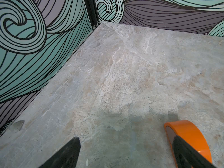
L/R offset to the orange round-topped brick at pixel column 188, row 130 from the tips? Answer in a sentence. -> The lateral shift required before the jaws line up with the orange round-topped brick at pixel column 188, row 130 is 8.4 cm to the right.
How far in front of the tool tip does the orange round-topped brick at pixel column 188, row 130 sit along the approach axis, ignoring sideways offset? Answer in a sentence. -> Ignoring sideways offset, the orange round-topped brick at pixel column 188, row 130 is ahead of the fingertips along the gripper's pointing direction by 2.5 cm.
